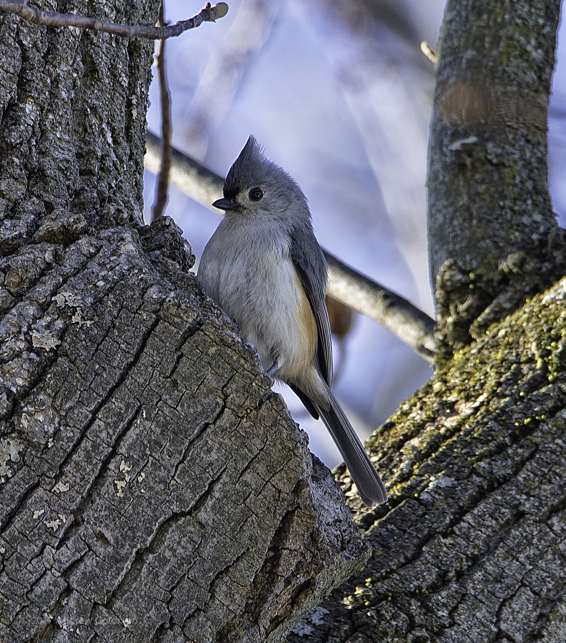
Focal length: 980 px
Input: From the image, estimate how long the small gray bird really is. (Unit: millimetres)
Output: 141 mm
Input: Seen from the camera, which is farther off, the thin branch at pixel <337, 271> or the small gray bird?
Output: The thin branch
